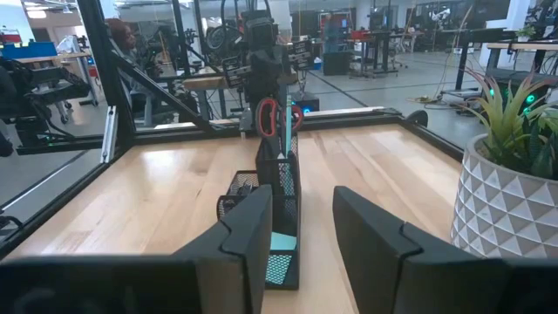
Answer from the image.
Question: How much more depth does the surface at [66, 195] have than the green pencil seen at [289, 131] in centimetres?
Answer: 9.1 cm

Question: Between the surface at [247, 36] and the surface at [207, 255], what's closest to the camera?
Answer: the surface at [207, 255]

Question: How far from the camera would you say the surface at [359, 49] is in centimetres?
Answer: 469.4 cm

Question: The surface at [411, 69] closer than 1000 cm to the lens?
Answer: yes

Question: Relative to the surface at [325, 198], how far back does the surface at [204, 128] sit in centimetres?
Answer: 29.8 cm

